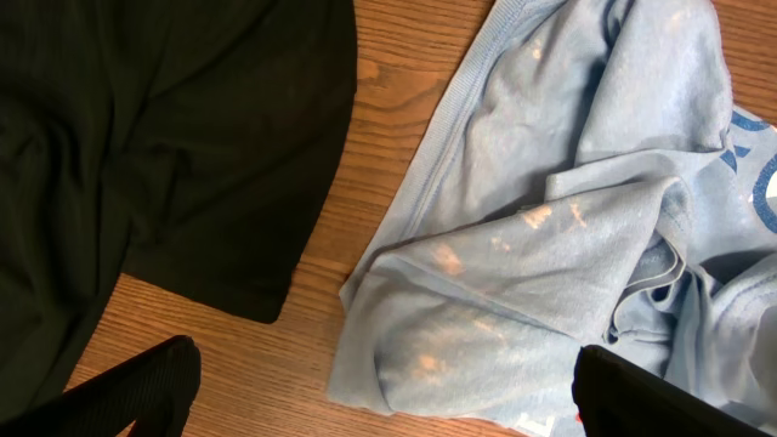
Input: Turning the picture 90 degrees clockwise into portrait, which half would hold the cloth at (578, 228), the top or bottom?
Output: bottom
Input: Which side of centre, right or left, is the only one the part of the cloth at (578, 228) is present in?
Output: right
Input: With 12 o'clock as straight ahead, which is closer to the direction of the black garment at (176, 101) for a viewer at the camera looking where it looks: 3 o'clock or 9 o'clock?
Output: 9 o'clock
Input: For someone being photographed and looking back at this camera, is the black garment at (176, 101) on their left or right?
Output: right
